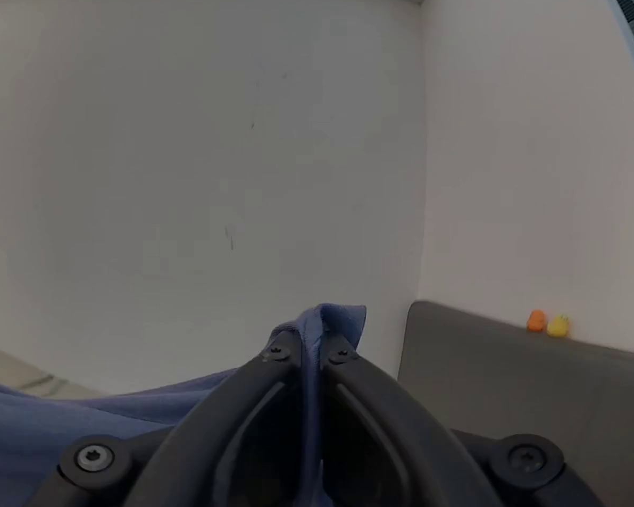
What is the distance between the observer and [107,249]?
825 millimetres

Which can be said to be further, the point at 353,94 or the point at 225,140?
the point at 353,94

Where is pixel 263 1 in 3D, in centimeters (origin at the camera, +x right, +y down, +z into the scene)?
(-22.1, -101.2, 92.1)

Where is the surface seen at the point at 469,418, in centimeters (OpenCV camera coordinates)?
(35.8, 40.7, 60.2)

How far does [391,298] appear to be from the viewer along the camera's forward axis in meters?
1.041

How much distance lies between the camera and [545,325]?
507 millimetres

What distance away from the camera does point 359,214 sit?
3.330 feet

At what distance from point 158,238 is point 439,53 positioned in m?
1.244

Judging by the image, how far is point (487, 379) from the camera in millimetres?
578

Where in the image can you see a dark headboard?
(576, 406)

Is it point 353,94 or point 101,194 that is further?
point 353,94

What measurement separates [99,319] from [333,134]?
102.5cm

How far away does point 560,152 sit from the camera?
19.17 inches

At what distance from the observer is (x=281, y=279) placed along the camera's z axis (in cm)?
95.9

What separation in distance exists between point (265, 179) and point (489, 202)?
26.76 inches

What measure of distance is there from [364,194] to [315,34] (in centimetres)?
67.6

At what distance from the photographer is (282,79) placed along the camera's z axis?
3.107ft
